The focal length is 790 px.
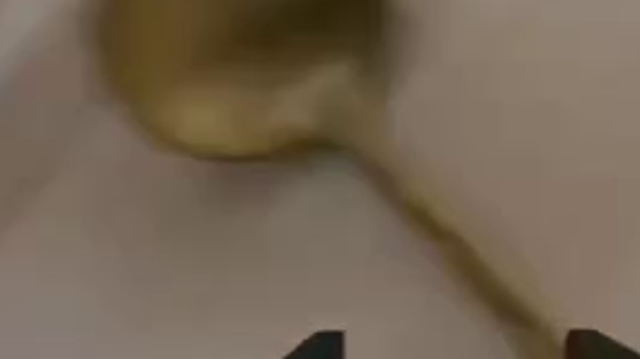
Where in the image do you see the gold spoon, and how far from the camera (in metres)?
(246, 8), 0.106 metres

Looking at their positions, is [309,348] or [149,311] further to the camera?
[149,311]

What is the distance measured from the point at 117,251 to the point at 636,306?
3.23 inches

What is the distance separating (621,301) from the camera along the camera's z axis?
0.123m

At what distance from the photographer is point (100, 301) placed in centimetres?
11.7

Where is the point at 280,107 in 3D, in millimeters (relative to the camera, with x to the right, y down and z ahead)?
(-5, -10, 111)

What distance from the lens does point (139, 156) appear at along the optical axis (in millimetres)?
112

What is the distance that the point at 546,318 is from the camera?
0.123m

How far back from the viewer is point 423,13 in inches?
4.37

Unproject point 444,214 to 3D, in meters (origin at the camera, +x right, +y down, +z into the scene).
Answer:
(0.019, 0.005, 0.118)

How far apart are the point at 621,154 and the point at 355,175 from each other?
0.041m

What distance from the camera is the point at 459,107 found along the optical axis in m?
0.114

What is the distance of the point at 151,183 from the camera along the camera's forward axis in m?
0.113

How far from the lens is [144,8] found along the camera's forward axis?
4.07 inches

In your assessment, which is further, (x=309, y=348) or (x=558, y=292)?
(x=558, y=292)

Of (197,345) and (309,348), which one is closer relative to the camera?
(309,348)

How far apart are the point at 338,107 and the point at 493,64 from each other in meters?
0.023

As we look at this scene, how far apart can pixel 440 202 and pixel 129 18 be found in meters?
0.050
